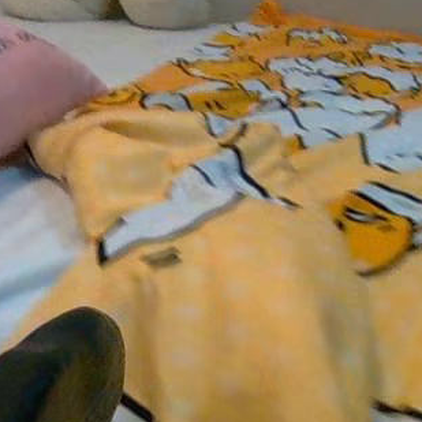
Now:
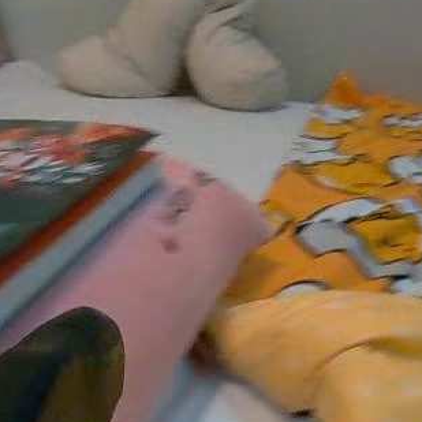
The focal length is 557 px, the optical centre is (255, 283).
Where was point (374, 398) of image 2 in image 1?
[97, 153]
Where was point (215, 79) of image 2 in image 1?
[135, 0]
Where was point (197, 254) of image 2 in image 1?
[2, 77]
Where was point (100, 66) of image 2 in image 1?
out of view
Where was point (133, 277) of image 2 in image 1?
out of view
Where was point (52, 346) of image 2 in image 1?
on the gripper
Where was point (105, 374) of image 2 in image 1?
on the gripper
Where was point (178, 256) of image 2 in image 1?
out of view
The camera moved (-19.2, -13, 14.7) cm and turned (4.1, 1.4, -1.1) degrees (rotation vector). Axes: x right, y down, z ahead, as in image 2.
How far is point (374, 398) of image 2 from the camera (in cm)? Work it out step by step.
Match in image 1: (97, 153)
Lens distortion: small
Corrected for the turn = (97, 153) rotated by (-4.1, -1.4, 1.1) degrees = (87, 191)
Disparity in x = 87 - 374 = -287 px
Pixels from centre = 87 - 255 = -168 px
Depth = (focal length × move right - pixels from centre × move ahead) / disparity = (557 × (-19.2) - (-168) × 14.7) / (-287) = (-10694.4 - (-2469.6)) / (-287) = -8224.8 / (-287) = 28.7 cm
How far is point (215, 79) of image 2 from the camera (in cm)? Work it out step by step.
Match in image 1: (135, 0)
Lens distortion: small
Corrected for the turn = (135, 0) rotated by (-4.1, -1.4, 1.1) degrees = (130, 45)
Disparity in x = 130 - 215 = -85 px
Pixels from centre = 130 - 255 = -125 px
Depth = (focal length × move right - pixels from centre × move ahead) / disparity = (557 × (-19.2) - (-125) × 14.7) / (-85) = (-10694.4 - (-1837.5)) / (-85) = -8856.9 / (-85) = 104.2 cm
